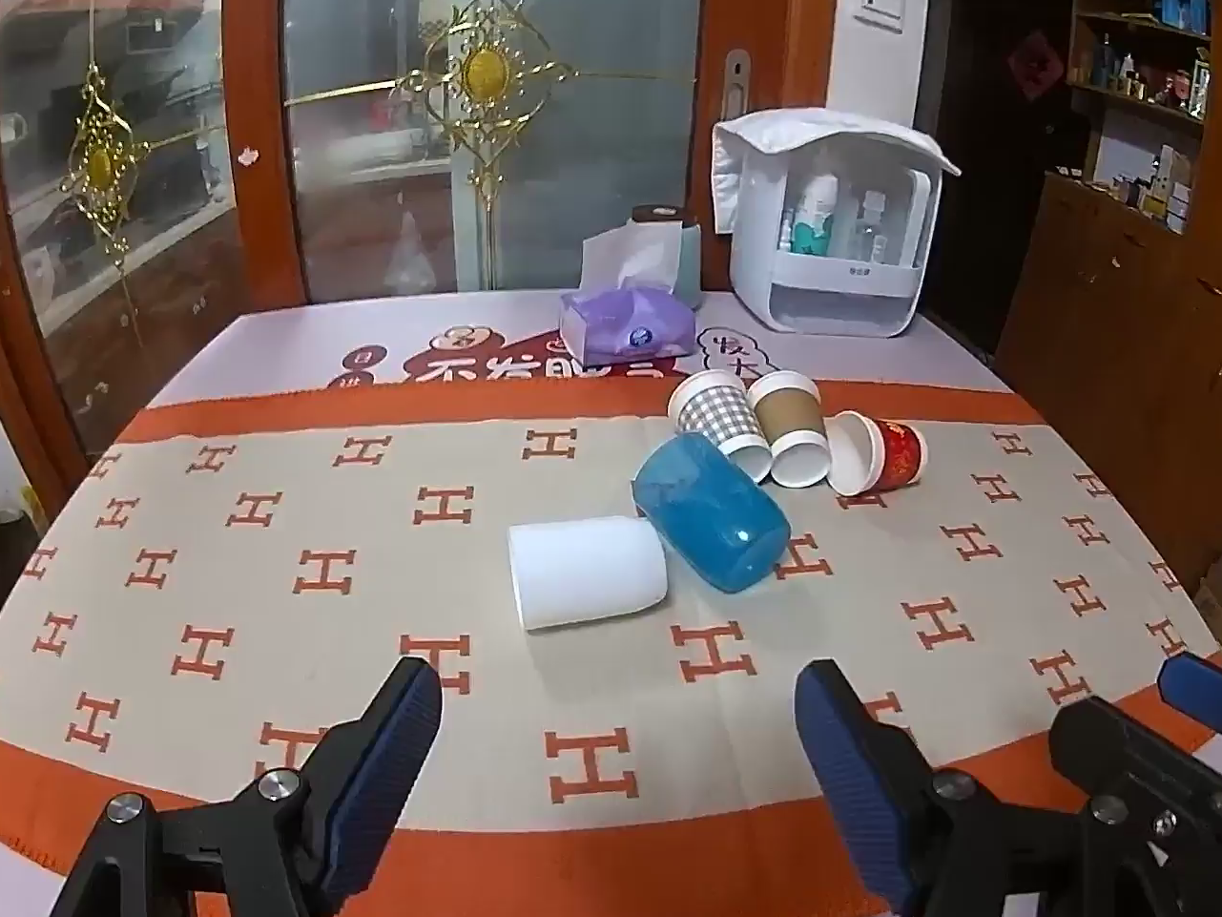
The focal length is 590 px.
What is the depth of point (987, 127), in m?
2.217
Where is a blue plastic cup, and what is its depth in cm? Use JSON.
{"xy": [691, 492], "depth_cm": 39.9}
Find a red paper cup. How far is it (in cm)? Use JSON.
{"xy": [876, 453], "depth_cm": 44.8}
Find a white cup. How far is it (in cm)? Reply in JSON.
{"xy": [606, 565], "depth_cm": 35.0}
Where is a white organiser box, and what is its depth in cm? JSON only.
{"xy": [791, 289], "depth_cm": 72.1}
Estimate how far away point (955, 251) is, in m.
2.340
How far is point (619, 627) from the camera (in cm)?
37.5
